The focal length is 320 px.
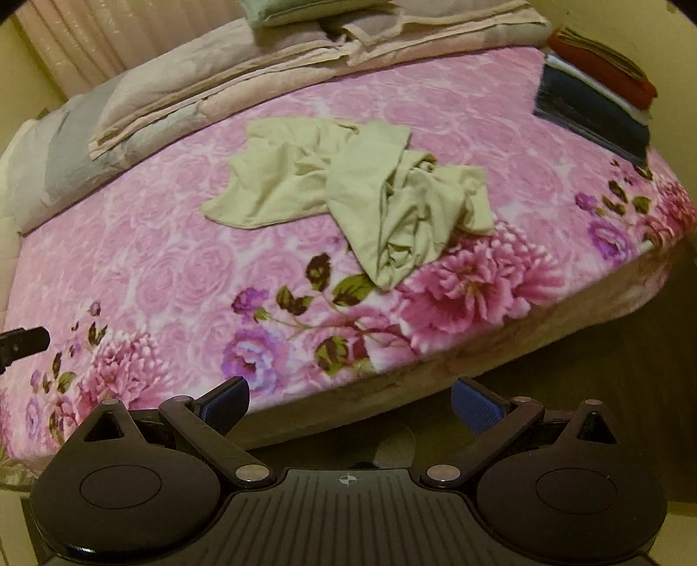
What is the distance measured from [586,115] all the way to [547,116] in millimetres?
101

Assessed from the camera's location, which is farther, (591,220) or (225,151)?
(225,151)

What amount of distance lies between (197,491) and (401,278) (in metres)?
0.44

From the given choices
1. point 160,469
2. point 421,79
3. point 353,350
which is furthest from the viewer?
point 421,79

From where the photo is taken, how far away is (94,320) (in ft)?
1.74

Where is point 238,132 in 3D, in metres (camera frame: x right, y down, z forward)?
(-0.257, -0.418, 0.682)

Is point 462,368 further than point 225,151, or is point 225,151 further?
point 225,151

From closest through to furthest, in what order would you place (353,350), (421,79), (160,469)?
(160,469), (353,350), (421,79)

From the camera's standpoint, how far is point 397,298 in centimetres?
46.1

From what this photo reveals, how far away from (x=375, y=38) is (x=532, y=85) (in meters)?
0.45

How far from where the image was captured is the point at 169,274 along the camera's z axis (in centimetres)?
53.8

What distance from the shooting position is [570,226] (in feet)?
1.53

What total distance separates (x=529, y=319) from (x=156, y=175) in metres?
0.88

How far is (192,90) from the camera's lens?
638mm

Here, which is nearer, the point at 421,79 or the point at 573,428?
the point at 573,428

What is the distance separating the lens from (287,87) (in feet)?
2.27

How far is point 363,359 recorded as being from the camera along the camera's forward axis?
1.416ft

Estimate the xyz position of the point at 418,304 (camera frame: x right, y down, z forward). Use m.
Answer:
(0.107, 0.002, 0.455)

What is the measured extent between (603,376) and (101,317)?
1368 mm

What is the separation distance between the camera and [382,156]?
520 mm

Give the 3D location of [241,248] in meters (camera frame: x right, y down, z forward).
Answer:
(-0.175, -0.095, 0.533)

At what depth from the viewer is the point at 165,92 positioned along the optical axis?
2.015ft

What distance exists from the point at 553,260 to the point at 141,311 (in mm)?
731
